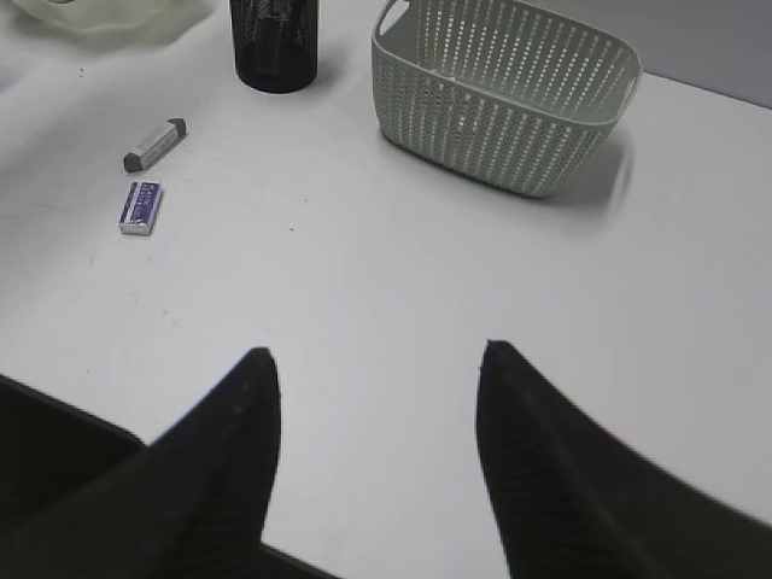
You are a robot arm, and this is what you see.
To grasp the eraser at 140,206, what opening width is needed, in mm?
24mm
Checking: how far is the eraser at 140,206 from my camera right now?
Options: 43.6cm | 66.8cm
43.6cm
